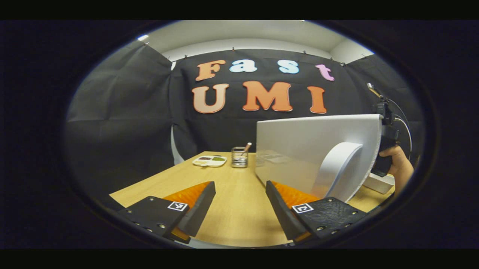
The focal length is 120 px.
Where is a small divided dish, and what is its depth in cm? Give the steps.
Position in the image: (209, 161)
Edge pixels: (192, 161), (226, 161)
Size in pixels = 226 - 192 = 34 px
True size ≈ 17.7 cm
Distance from the camera = focal length × true size / size in pixels = 120 × 17.7 / 34 = 62.5 cm
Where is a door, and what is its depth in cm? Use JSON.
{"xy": [318, 149], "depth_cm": 13.2}
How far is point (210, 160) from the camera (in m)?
0.606
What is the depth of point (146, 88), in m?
0.679
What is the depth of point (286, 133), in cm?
22.3
